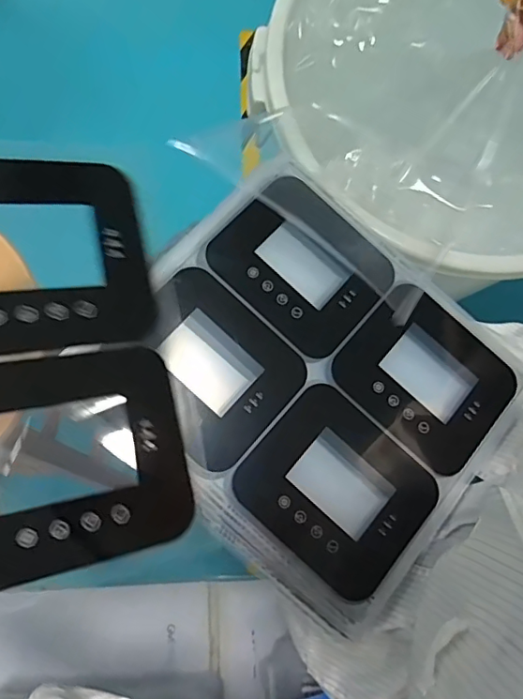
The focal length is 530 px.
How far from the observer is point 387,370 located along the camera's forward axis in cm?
47.7

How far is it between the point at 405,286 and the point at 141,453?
295 mm

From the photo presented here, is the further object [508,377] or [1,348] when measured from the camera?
[508,377]

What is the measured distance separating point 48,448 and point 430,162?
24.58 inches

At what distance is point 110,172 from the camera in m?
0.370

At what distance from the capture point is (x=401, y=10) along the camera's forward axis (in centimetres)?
63.8

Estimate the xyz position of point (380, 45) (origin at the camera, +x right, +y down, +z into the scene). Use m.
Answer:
(0.147, -0.377, 0.667)

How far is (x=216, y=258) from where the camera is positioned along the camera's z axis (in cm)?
47.1

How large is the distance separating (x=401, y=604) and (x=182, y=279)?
329 millimetres

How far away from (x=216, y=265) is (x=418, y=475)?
0.832 feet

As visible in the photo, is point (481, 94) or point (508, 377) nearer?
point (508, 377)

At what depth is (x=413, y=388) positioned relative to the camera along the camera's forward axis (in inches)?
18.75

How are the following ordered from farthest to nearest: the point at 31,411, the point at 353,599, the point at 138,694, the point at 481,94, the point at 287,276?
the point at 138,694 > the point at 481,94 > the point at 287,276 > the point at 353,599 > the point at 31,411

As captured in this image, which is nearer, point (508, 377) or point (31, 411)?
point (31, 411)

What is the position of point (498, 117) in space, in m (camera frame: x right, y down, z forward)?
(0.286, -0.280, 0.649)

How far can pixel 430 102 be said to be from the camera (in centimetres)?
67.1

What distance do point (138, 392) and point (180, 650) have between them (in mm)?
852

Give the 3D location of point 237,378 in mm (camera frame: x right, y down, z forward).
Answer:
(-20, 25, 451)

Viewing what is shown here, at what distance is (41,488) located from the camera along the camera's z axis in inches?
12.01

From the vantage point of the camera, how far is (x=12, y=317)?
1.053ft

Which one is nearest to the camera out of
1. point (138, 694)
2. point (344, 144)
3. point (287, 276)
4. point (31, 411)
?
point (31, 411)

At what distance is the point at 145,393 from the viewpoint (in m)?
0.349

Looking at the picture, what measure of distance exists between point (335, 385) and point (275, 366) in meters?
0.055
